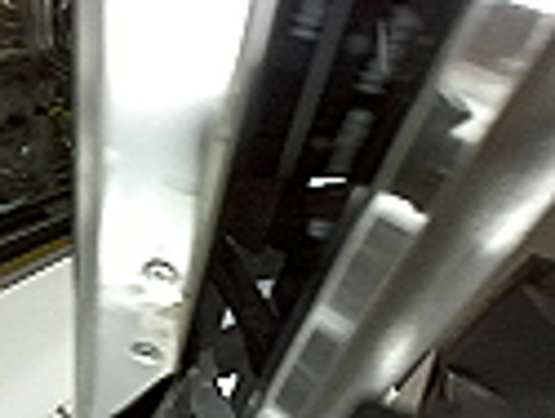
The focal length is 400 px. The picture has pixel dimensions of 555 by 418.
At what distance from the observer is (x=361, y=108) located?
8.2cm

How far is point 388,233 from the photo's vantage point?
0.304 feet

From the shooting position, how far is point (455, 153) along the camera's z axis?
0.081 m

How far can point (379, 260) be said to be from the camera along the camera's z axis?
0.313 ft

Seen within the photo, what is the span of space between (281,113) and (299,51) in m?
0.012

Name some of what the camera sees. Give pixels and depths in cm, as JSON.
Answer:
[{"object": "bright steel panel", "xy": [122, 224], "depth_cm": 9.5}]

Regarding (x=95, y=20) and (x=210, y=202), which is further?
(x=210, y=202)

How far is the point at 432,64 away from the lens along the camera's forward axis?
7.5cm

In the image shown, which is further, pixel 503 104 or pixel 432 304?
pixel 432 304

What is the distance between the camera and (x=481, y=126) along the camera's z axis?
7.8 cm

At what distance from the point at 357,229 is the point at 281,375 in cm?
5.3

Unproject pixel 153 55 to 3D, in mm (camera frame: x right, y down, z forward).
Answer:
(-24, -29, 75)

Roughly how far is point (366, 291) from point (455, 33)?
0.194ft

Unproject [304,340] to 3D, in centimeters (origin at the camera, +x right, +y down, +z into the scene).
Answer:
(0.7, 3.6, 11.1)

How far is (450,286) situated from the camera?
0.094 m

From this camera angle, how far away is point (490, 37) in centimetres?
7.1

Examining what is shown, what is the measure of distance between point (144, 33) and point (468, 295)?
0.299ft
